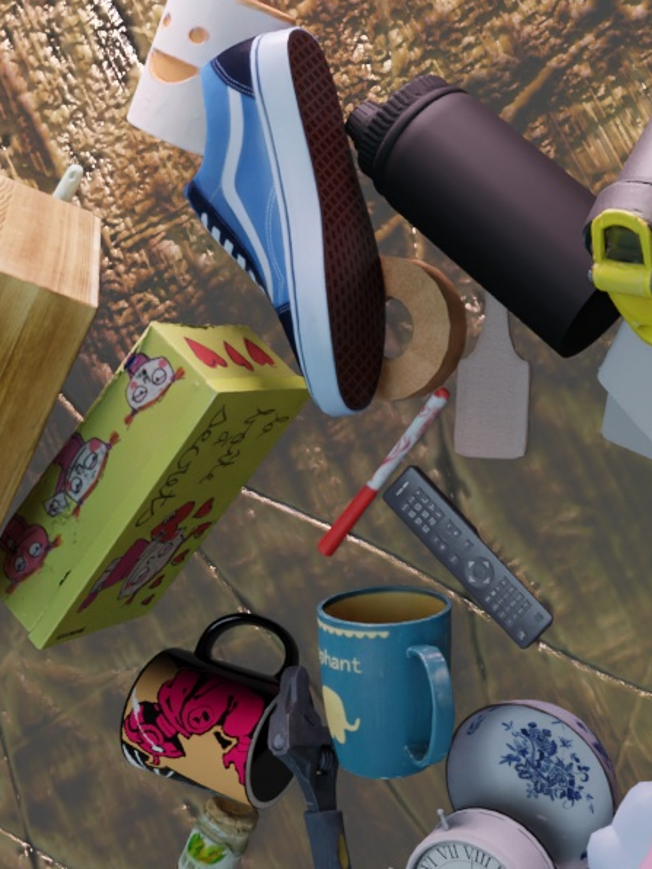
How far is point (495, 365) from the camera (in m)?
0.848
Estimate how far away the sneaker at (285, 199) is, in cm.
83.7
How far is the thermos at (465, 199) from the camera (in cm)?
81.5
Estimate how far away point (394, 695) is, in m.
0.792
